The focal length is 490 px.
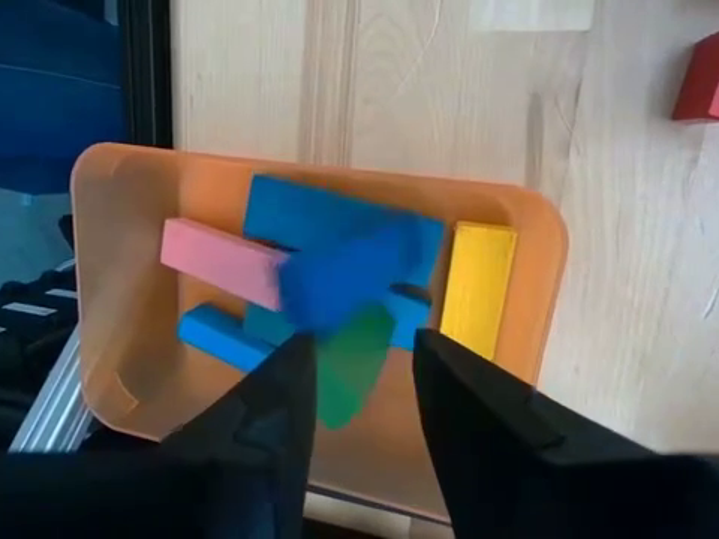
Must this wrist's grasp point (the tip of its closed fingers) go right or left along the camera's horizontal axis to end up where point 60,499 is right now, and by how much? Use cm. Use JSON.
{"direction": "left", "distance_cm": 2.4}

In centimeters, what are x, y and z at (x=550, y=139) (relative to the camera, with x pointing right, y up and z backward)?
(7.9, 5.4, -20.7)

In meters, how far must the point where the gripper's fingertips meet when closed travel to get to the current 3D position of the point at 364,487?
0.108

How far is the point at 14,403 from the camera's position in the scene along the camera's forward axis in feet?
0.948

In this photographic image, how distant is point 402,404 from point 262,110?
16.1cm

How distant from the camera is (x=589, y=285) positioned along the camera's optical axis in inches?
8.57

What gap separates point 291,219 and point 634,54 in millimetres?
150

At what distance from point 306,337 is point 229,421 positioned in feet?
0.114

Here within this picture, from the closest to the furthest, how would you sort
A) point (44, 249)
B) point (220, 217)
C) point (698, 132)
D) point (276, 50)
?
point (698, 132) → point (276, 50) → point (220, 217) → point (44, 249)

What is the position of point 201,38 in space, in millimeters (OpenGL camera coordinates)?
(-76, 111, -227)

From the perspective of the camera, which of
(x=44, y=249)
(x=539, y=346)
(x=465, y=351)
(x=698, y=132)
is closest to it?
(x=465, y=351)

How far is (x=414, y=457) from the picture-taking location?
227mm

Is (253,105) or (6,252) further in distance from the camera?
(6,252)

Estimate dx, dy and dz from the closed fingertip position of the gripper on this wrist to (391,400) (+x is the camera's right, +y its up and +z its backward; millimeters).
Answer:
(13, -48, -138)

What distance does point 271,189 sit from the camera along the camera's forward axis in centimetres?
21.1

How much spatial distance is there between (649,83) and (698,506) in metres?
0.200

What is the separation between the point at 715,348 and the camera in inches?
8.40

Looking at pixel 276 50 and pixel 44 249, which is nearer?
pixel 276 50

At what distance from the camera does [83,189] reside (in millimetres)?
183

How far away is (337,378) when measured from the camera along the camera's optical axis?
0.155 metres

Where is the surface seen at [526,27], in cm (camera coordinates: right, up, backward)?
(6.7, 9.7, -19.9)

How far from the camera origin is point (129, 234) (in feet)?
0.699

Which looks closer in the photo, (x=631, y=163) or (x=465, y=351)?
(x=465, y=351)

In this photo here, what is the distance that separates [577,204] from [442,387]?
149 millimetres

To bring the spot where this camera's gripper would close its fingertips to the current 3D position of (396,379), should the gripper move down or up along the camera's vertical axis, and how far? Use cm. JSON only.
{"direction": "down", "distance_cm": 3.7}

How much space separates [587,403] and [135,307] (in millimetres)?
218

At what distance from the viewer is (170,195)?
234 mm
